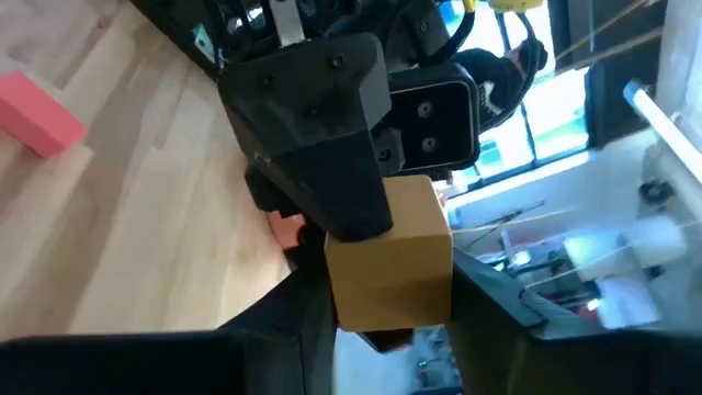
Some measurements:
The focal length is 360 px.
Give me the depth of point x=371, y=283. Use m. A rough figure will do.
Roughly 0.09m.
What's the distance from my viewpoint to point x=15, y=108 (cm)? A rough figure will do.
I'd estimate 26cm.
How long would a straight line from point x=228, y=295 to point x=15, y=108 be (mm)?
Estimated: 256mm.
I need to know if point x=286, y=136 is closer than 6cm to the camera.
Nope.
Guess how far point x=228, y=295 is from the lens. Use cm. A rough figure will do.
About 41cm.
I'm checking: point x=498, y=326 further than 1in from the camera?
Yep.
